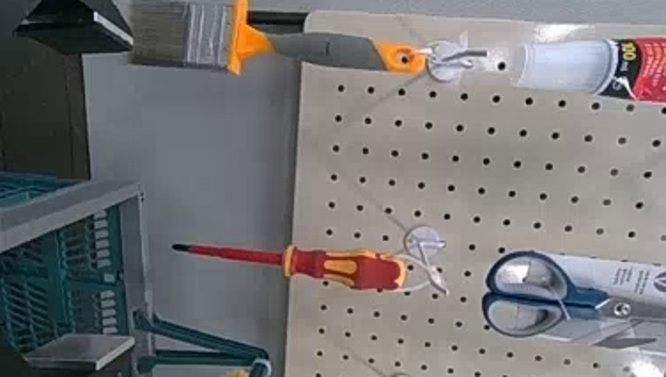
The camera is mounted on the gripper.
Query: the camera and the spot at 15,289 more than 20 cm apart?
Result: Yes.
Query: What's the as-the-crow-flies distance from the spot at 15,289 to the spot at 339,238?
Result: Around 30.7 cm.
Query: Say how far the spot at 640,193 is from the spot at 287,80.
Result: Around 35.5 cm.
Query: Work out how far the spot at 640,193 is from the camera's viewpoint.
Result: Around 36.3 cm.
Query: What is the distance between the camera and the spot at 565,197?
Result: Around 37.0 cm.
